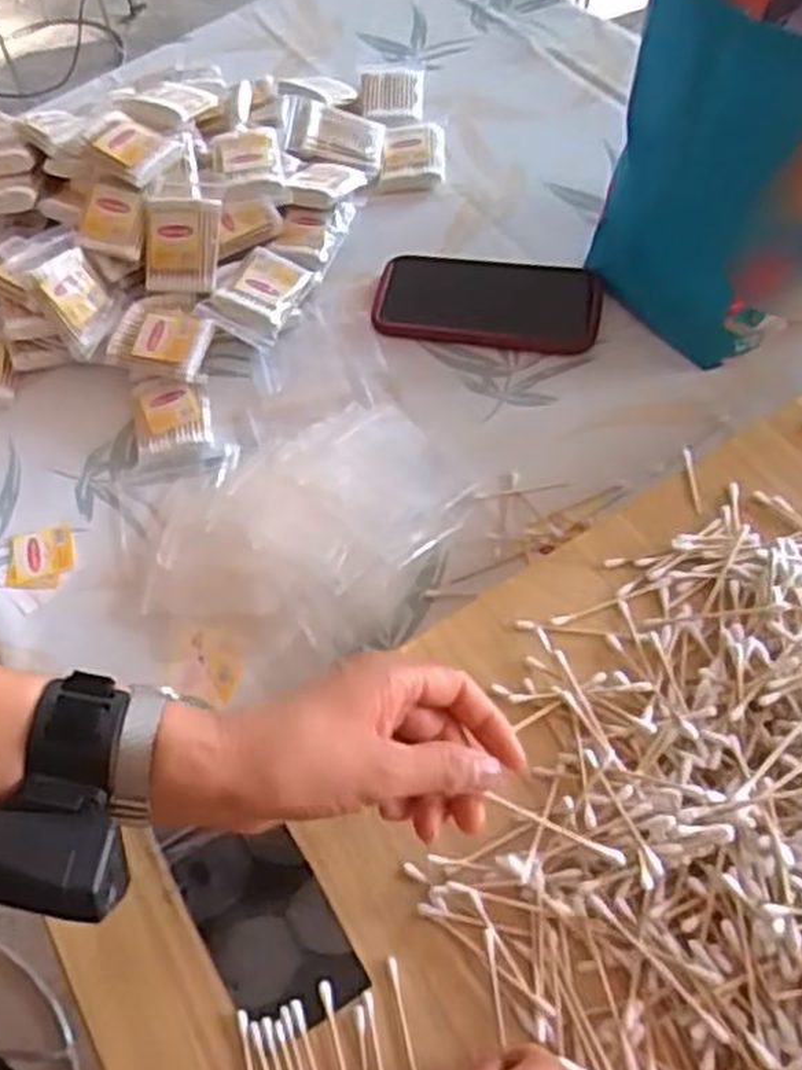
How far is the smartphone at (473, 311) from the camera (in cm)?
72.4
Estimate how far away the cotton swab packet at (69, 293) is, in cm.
72.2
